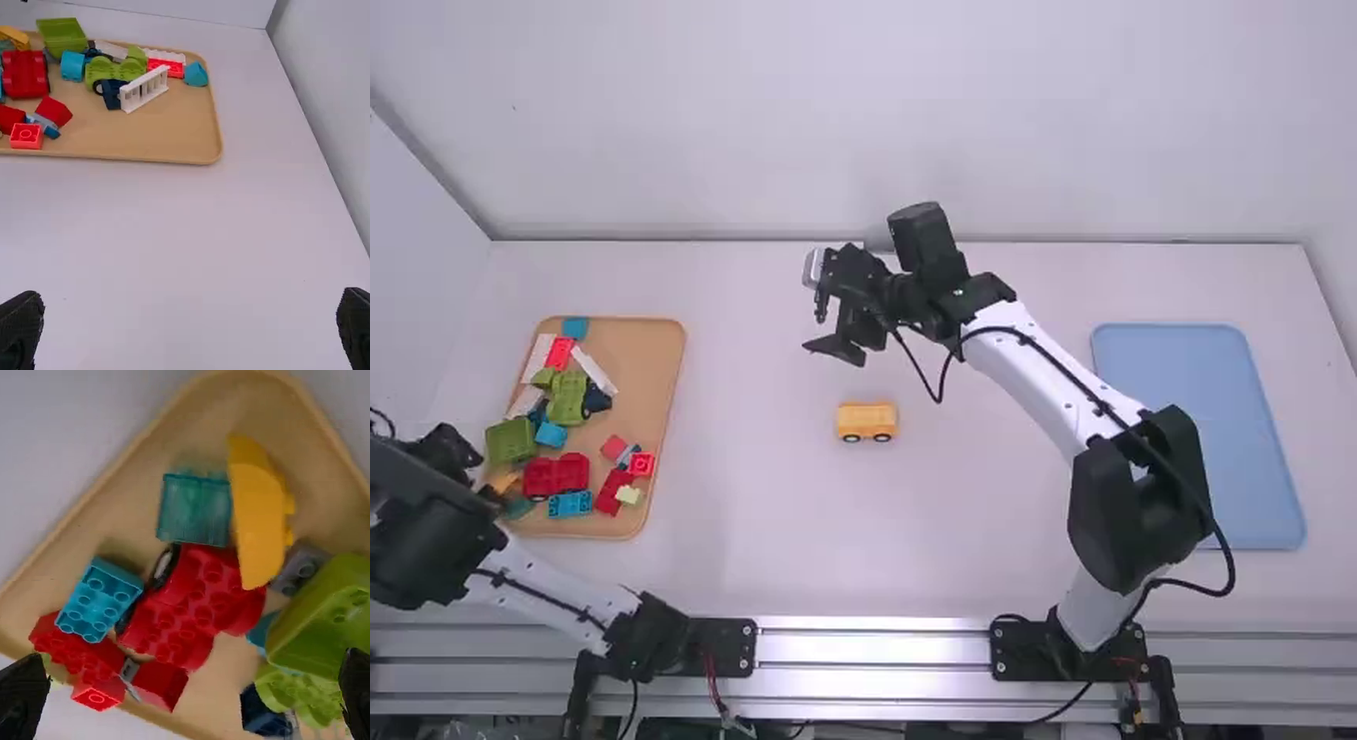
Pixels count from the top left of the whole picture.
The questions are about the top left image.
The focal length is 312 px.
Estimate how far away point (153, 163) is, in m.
0.435
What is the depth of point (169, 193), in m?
0.414
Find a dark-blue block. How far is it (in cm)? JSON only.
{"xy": [111, 95], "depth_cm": 45.0}
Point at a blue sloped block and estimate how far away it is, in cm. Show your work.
Position in the image: (196, 75)
Edges: (196, 61), (196, 86)
Apparent size = 86 - 61 = 25 px
Physical size ≈ 4.3 cm
Depth = focal length * physical size / apparent size = 312 * 4.3 / 25 = 53.7 cm
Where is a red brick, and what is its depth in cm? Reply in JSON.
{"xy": [26, 136], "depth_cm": 39.5}
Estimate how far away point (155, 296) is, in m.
0.336
